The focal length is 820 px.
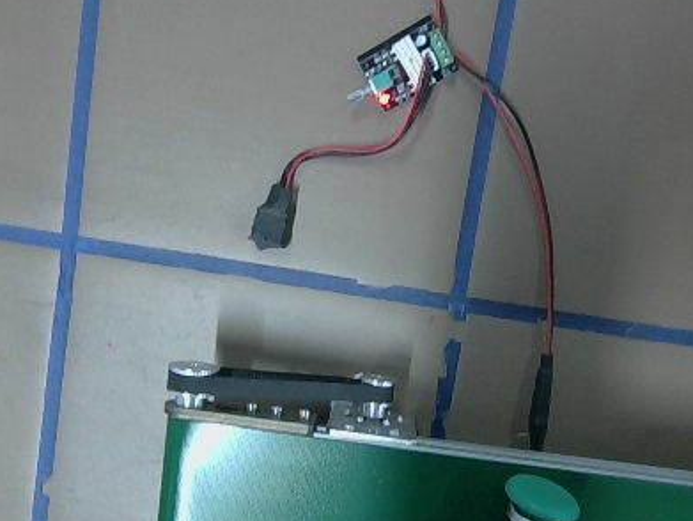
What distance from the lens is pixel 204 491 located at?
1.410ft

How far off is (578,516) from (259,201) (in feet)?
0.834

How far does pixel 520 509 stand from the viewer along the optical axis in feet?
1.324

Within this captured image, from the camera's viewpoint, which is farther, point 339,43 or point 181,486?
point 339,43

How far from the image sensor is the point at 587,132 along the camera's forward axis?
0.486m

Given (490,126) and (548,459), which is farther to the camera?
(490,126)

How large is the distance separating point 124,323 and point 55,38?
17.4cm

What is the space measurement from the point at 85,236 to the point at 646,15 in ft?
1.165

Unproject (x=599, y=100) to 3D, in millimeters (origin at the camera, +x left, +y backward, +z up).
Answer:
(-148, -484, 93)

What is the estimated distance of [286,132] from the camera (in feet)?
1.626

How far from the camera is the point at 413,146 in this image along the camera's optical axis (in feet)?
1.614

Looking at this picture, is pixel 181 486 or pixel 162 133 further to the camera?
pixel 162 133

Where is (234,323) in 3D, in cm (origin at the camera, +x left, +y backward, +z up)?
(6.8, -50.3, -3.9)

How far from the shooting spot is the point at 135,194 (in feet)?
1.649

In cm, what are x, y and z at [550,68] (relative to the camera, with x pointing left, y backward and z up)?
(-11.9, -48.5, 11.2)

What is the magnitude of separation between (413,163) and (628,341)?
0.550 feet

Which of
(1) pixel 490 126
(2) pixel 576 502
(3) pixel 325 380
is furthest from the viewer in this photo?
(1) pixel 490 126

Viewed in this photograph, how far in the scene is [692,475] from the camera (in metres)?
0.424

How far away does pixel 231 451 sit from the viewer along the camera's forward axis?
42.8cm

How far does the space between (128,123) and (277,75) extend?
0.307ft

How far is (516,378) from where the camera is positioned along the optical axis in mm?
495

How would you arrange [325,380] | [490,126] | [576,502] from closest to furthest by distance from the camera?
1. [576,502]
2. [325,380]
3. [490,126]

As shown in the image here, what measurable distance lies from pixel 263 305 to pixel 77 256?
4.62 inches
